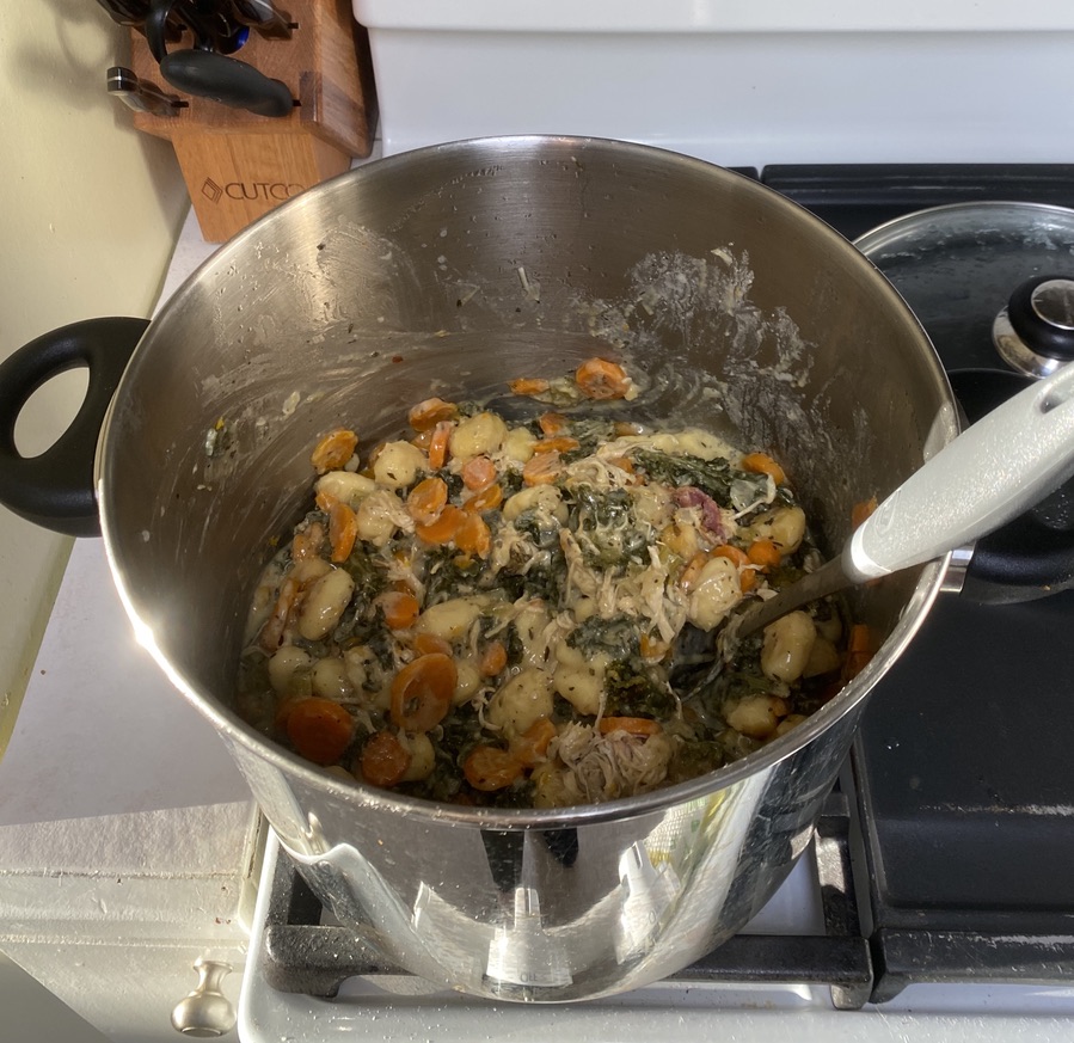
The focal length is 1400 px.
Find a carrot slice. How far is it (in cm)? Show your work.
Pixel: (423, 692)
Edges: (403, 729), (443, 655)
Apparent span = sqrt((443 - 403)^2 + (729 - 655)^2) = 84 px
True span ≈ 3.3 cm
Depth = focal length * true span / apparent span = 1400 * 3.3 / 84 = 55.0 cm
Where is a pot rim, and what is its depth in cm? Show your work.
Pixel: (525, 815)
Edges: (100, 504), (943, 576)
Apparent span = sqrt((943 - 100)^2 + (576 - 504)^2) = 846 px
True span ≈ 23.2 cm
Depth = focal length * true span / apparent span = 1400 * 23.2 / 846 = 38.4 cm
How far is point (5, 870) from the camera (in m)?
0.506
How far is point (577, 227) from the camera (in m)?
0.563
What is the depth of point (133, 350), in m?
0.476
